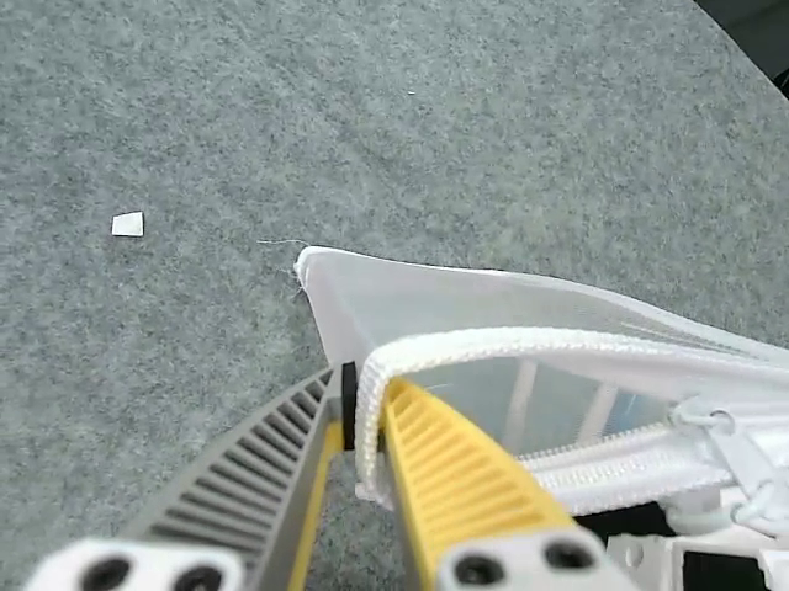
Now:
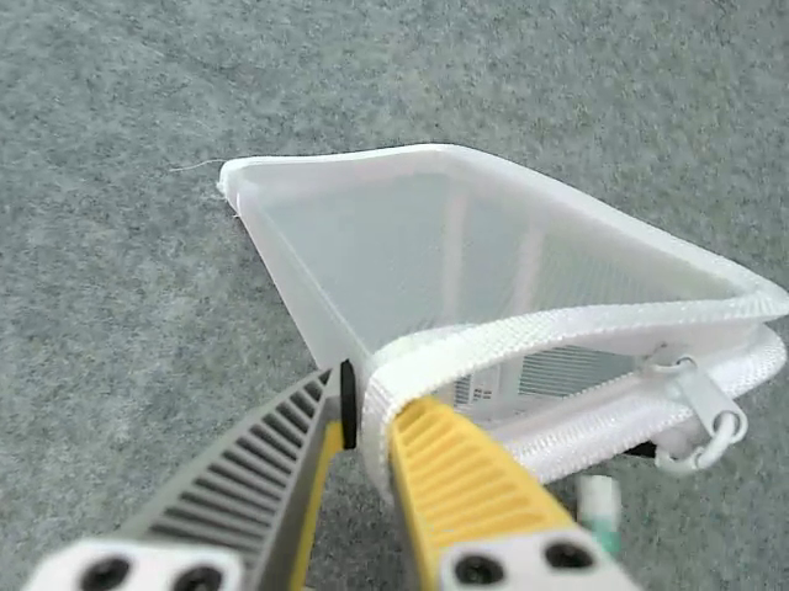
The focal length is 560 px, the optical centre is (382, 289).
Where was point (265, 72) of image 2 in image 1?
[416, 171]
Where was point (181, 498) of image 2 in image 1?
on the gripper
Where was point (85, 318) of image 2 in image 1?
[201, 331]
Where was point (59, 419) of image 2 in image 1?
[147, 414]
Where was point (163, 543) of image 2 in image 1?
on the gripper
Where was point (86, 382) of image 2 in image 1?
[182, 389]
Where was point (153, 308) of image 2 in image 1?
[259, 341]
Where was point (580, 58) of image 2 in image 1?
[686, 240]
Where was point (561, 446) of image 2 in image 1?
moved
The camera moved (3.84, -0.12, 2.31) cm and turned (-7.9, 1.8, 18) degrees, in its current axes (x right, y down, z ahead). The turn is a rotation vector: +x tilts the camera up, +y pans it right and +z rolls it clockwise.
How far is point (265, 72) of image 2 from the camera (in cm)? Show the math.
In image 1: (416, 171)
Lens distortion: small
With the camera's turn undone = (416, 171) rotated by (7.9, -1.8, -18) degrees = (348, 87)
Shift in x = 348 - 265 = 83 px
Pixels from centre = 348 - 382 = -34 px
Depth = (focal length * move right - pixels from centre * move ahead) / shift = (560 * 3.84 - (-34) * 2.31) / 83 = (2150.4 - (-78.54)) / 83 = 2228.94 / 83 = 26.9 cm
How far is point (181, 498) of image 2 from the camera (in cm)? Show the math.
In image 1: it moves with the camera, so can't triangulate
Estimated depth ≈ 8.6 cm
